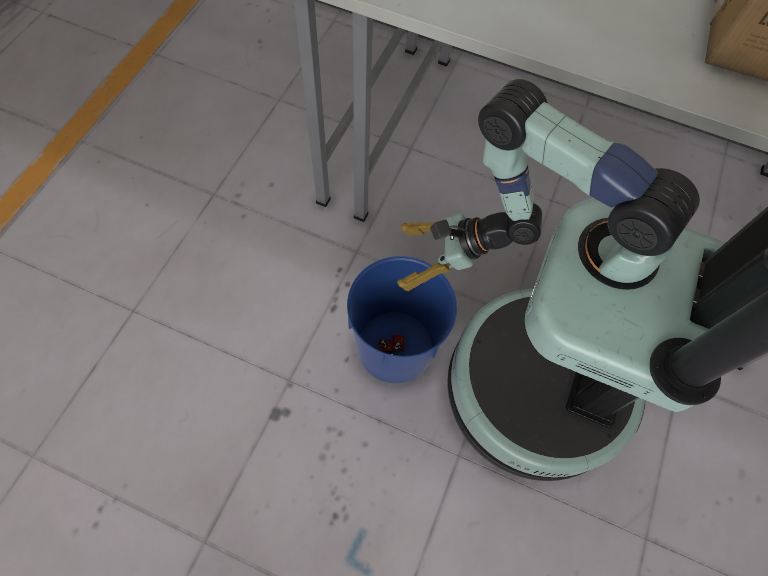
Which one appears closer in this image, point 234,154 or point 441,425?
point 441,425

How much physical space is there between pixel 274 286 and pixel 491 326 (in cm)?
60.0

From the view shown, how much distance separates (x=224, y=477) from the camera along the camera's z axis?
4.325 feet

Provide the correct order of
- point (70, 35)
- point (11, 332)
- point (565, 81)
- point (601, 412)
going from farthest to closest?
point (70, 35)
point (11, 332)
point (601, 412)
point (565, 81)

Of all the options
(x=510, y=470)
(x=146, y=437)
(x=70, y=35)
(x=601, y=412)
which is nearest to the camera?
(x=601, y=412)

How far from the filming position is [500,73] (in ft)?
6.273

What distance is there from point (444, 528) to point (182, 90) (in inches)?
59.66

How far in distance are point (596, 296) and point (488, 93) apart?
127.0 centimetres

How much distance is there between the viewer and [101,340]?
1449 millimetres

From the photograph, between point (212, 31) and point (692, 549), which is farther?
point (212, 31)

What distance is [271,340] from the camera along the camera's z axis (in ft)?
4.817

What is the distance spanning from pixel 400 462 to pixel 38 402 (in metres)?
0.889

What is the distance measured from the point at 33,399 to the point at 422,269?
3.261 feet

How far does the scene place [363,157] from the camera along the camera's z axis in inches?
54.14

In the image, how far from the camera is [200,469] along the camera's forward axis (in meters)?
1.324

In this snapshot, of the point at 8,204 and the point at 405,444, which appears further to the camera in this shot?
the point at 8,204

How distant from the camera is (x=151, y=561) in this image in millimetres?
1237

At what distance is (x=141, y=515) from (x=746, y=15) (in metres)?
1.477

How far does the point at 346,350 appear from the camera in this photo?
4.806 ft

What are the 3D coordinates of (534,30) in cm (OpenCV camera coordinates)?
(24.6, -42.1, 92.8)

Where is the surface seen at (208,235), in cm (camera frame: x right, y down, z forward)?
(-49.4, -14.8, 159.5)

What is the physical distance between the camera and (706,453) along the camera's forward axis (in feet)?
4.556

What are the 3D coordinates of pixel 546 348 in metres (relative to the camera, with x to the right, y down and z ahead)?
(0.227, 0.084, 0.791)
